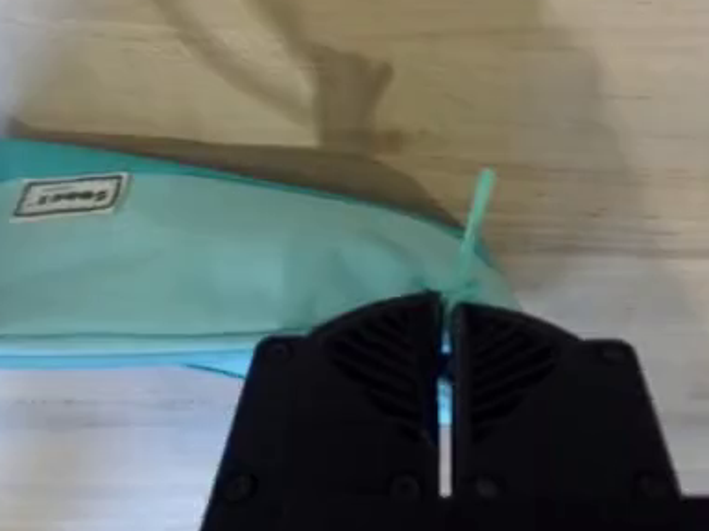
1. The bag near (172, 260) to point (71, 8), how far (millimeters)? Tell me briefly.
Straight-line distance, the bag near (172, 260) to point (71, 8): 96 mm.
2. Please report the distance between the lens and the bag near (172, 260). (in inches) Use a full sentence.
From the lens, the bag near (172, 260) is about 9.1 in away.
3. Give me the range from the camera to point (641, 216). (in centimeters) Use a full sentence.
Point (641, 216) is at a depth of 28.5 cm.
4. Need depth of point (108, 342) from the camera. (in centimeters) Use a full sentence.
Seen from the camera, point (108, 342) lies at a depth of 21.4 cm.
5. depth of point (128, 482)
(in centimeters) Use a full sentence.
In this image, the depth of point (128, 482) is roughly 38.0 cm.
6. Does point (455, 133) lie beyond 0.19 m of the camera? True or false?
True
